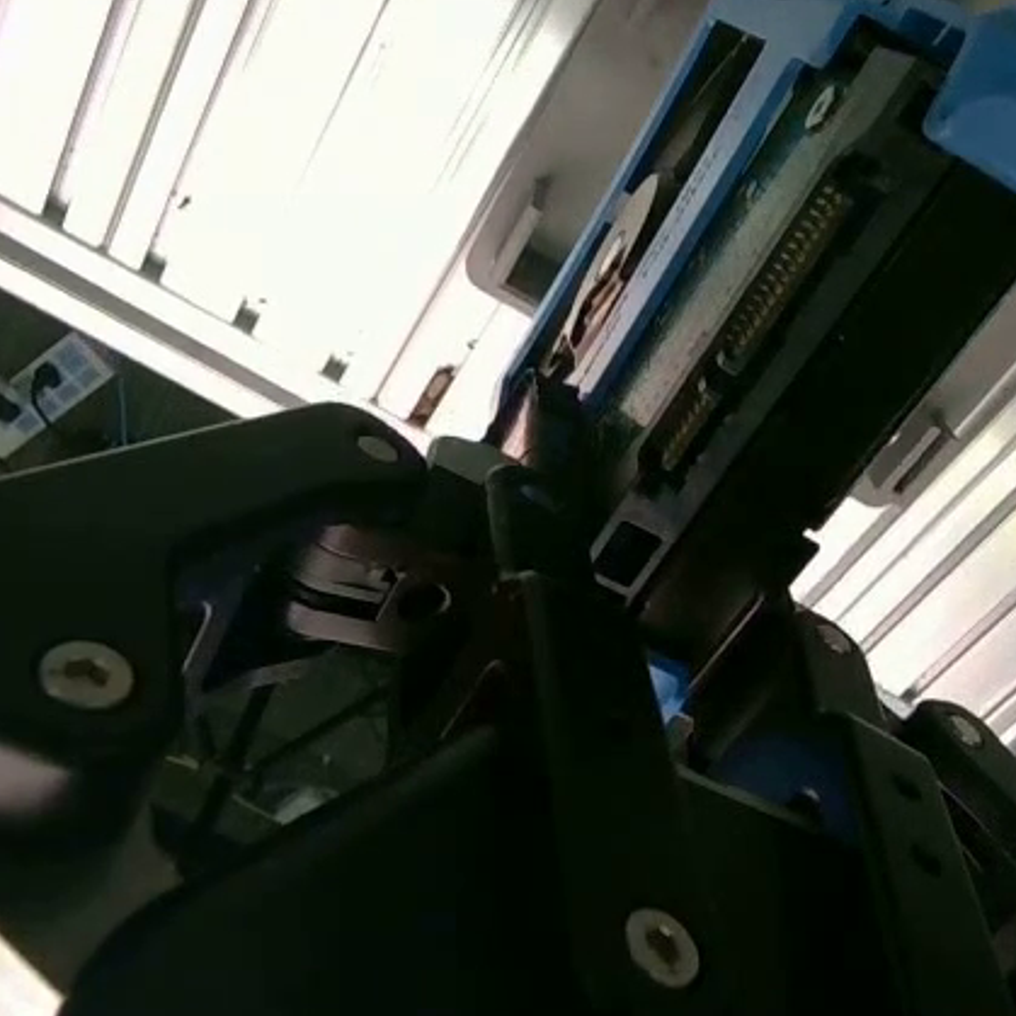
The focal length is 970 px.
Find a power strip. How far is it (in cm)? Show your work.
Pixel: (83, 372)
Edges: (20, 374), (57, 421)
Span in the image = sqrt((57 - 20)^2 + (421 - 374)^2) = 60 px
Physical span ≈ 7.7 cm
Depth = focal length * physical span / span in the image = 970 * 7.7 / 60 = 124.5 cm
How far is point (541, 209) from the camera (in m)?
0.357
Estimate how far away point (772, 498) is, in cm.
11.8
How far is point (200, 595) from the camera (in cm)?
9.0
